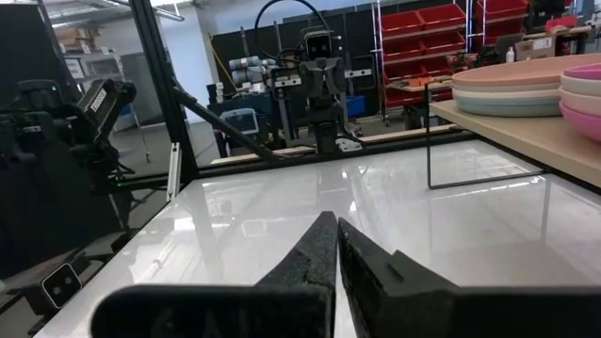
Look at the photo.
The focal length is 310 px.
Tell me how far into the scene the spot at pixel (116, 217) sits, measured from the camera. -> 2.54 m, roughly.
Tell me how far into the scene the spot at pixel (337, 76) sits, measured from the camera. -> 0.52 m, roughly.
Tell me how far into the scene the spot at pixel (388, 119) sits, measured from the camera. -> 3.76 m, roughly.
